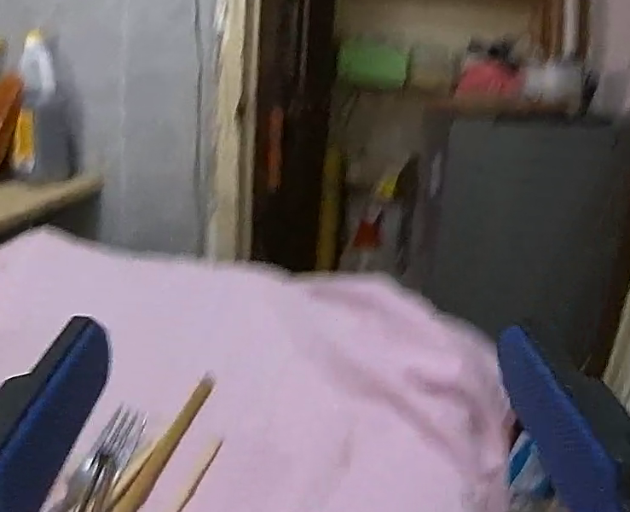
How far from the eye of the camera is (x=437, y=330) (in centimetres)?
38.7

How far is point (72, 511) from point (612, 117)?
1.22 m

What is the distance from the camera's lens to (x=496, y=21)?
1797mm

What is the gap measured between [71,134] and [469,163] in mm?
785

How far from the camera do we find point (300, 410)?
32.9cm

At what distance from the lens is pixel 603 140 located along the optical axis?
3.306ft

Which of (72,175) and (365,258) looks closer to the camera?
(72,175)

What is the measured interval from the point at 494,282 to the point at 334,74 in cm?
95.3

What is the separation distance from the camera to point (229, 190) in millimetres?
814

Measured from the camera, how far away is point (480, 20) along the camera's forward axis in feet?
5.93

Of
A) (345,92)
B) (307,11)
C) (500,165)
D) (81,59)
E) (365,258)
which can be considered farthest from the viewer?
(345,92)

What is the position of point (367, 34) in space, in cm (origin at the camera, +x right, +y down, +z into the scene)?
(21.1, -85.5, 190.8)

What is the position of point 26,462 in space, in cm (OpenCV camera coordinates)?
(-4.6, 3.6, 7.2)

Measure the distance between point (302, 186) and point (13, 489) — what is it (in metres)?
1.57

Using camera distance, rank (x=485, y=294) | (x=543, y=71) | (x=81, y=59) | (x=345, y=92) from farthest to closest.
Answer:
(x=345, y=92)
(x=543, y=71)
(x=485, y=294)
(x=81, y=59)

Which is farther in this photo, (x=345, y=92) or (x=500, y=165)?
(x=345, y=92)

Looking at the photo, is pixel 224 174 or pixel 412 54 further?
pixel 412 54

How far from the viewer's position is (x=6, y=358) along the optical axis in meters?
0.34

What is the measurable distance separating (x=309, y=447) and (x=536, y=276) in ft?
3.18

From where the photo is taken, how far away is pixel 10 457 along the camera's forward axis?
0.07m

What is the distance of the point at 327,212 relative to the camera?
181.0cm

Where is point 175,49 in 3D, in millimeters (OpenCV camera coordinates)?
(-217, -314, 745)

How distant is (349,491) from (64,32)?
2.746ft
